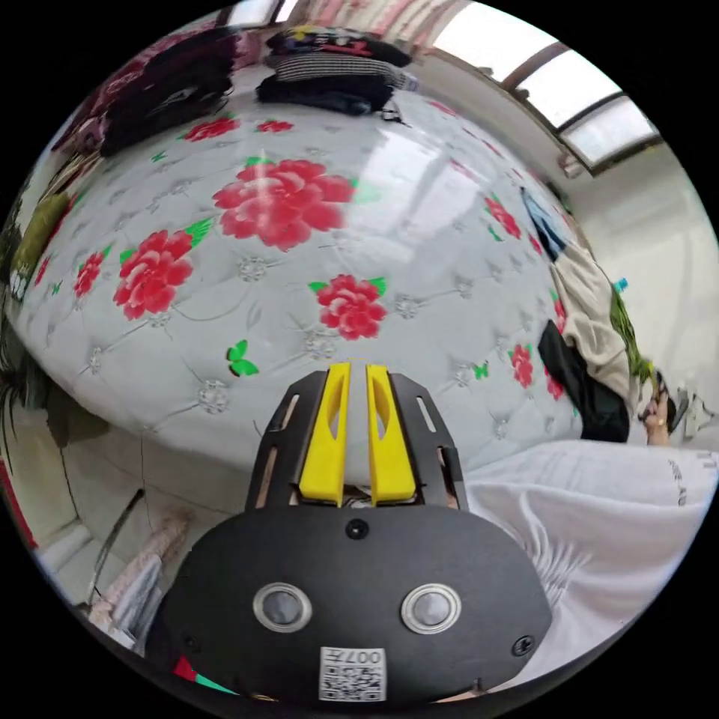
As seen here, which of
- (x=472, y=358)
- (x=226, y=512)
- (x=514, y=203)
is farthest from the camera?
(x=514, y=203)

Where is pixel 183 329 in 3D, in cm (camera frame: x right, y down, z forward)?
(-22.5, -4.5, 20.8)

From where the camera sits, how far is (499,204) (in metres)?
0.49

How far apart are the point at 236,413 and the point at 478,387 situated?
1.194 ft

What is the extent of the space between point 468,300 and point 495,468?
309 mm

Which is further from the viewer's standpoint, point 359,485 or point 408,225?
point 408,225

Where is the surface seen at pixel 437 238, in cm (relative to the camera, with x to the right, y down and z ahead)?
(14.7, -24.4, 34.9)

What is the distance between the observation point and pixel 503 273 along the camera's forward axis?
0.41 meters

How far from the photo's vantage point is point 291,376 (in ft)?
0.79

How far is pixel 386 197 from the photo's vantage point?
0.33 metres

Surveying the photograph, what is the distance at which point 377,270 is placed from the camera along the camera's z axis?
0.30m

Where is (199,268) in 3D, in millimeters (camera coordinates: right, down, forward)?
(-224, -133, 222)

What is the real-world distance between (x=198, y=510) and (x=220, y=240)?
37.1 cm

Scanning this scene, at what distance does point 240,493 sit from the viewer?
204 millimetres

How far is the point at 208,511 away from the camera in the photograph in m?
0.18

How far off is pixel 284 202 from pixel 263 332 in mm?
224

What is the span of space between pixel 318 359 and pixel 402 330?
126mm

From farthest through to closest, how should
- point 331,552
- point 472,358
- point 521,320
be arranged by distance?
point 521,320 > point 472,358 > point 331,552

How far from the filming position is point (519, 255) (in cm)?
46.0

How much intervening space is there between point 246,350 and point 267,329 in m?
0.04

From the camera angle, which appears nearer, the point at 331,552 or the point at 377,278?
the point at 331,552

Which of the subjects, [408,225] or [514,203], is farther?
[514,203]

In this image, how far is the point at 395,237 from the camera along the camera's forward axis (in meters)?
0.32
